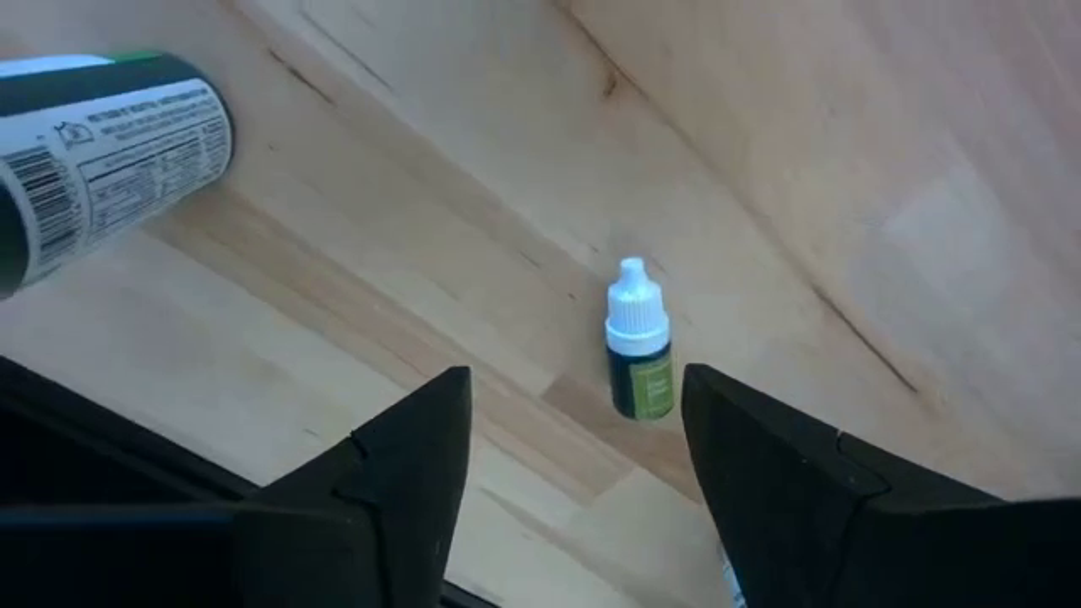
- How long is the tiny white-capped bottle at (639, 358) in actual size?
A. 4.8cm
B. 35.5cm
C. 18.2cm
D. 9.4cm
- A
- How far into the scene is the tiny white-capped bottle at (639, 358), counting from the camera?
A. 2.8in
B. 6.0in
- B
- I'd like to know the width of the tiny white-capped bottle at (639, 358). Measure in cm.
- 1.8cm
